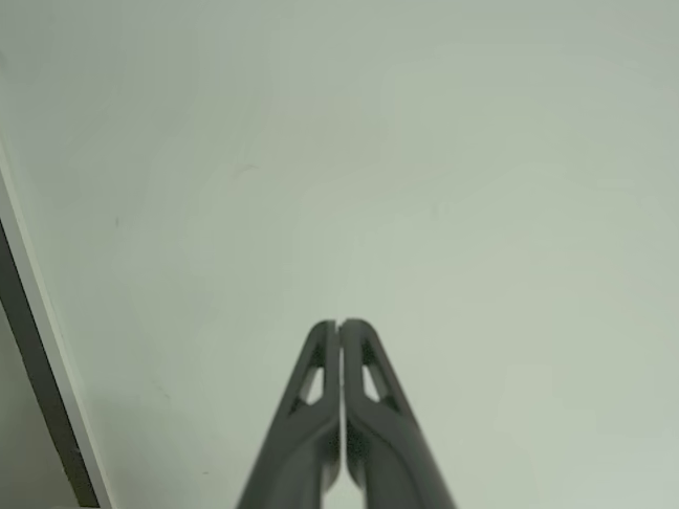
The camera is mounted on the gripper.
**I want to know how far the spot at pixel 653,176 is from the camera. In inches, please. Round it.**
Looks like 25 inches.

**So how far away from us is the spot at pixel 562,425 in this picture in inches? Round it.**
Around 31 inches.

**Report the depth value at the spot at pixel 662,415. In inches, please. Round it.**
30 inches or so.

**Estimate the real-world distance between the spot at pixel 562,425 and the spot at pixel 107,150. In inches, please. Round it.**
Somewhere around 30 inches.

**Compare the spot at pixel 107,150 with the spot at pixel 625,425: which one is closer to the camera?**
The spot at pixel 107,150 is closer.

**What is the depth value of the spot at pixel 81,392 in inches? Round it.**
It's about 31 inches away.

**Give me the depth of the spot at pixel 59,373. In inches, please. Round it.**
Close to 30 inches.

